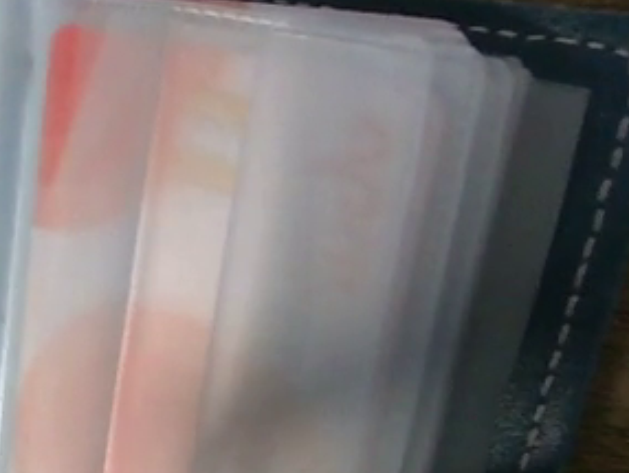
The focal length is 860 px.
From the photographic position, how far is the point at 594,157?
0.09m

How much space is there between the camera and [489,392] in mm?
92

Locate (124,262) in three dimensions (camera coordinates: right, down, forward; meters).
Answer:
(-0.024, 0.003, 0.107)

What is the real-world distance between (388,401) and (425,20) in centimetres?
4.0

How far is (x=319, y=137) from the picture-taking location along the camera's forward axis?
91 millimetres

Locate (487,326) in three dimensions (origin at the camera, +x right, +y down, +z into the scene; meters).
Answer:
(0.018, 0.009, 0.091)

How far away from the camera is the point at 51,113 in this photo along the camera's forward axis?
0.11 metres

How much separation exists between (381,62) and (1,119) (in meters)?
0.06

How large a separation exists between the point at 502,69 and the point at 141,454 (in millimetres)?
64

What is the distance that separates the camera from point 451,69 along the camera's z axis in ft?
0.28

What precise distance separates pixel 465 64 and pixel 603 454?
0.04 metres

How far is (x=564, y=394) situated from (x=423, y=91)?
3.5cm

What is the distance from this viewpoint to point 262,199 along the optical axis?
9.5cm

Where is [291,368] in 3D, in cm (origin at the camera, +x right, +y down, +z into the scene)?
(-0.3, 1.5, 9.5)

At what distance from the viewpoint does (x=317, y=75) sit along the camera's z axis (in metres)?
0.09

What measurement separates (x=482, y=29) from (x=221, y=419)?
0.170ft

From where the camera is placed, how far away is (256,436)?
0.10 m

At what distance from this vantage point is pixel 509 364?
0.302ft
